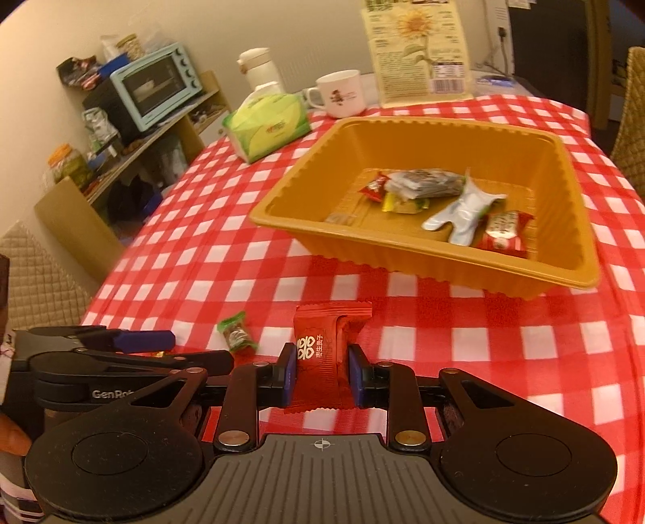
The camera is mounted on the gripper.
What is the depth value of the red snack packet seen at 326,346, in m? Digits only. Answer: 0.14
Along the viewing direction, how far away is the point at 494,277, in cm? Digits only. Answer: 19
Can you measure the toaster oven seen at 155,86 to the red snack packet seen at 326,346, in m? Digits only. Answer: 1.36
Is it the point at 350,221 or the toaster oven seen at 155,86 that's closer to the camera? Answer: point at 350,221
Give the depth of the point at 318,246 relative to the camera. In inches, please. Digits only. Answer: 11
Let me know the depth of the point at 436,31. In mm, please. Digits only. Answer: 395
